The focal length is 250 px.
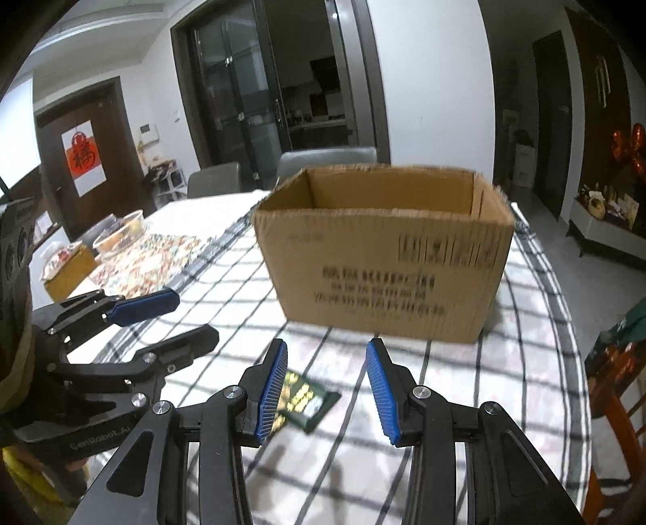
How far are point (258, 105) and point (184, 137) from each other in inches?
30.59

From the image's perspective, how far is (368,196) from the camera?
319 millimetres

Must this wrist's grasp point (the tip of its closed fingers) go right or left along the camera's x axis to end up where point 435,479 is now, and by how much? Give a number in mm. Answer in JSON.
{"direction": "right", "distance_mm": 26}

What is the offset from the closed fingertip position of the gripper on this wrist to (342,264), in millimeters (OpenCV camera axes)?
(13, -49, 93)

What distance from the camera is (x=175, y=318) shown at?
353 mm

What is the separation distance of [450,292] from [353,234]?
0.326 ft

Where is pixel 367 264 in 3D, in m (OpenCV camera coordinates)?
(0.035, -0.012, 0.212)

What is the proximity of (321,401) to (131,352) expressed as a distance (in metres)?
0.327

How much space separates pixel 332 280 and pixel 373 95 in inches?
51.25

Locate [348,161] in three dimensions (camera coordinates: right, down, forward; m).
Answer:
(0.065, -0.357, 0.699)

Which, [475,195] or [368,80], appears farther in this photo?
[368,80]

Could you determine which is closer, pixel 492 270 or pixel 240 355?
pixel 492 270

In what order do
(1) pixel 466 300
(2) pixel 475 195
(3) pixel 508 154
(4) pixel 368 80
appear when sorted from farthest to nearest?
(3) pixel 508 154
(4) pixel 368 80
(2) pixel 475 195
(1) pixel 466 300

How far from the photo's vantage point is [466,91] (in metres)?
0.833

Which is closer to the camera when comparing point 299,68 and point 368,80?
point 368,80

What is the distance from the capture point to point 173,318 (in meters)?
0.355

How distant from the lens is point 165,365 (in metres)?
0.100

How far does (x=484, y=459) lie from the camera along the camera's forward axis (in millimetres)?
47

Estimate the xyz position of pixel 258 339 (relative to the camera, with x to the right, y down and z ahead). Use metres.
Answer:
(-0.086, 0.077, 0.299)

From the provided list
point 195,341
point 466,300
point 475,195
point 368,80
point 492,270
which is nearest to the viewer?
point 195,341

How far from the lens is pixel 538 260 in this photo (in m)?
0.316

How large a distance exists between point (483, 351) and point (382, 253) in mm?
167

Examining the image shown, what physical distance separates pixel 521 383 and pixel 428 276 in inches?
6.45

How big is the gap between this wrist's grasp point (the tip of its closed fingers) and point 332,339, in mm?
158

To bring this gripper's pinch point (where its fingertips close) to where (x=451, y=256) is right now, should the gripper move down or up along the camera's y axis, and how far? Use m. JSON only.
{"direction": "up", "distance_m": 0.054}

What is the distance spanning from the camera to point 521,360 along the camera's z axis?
0.669ft

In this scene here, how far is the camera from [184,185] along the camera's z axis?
1.960m
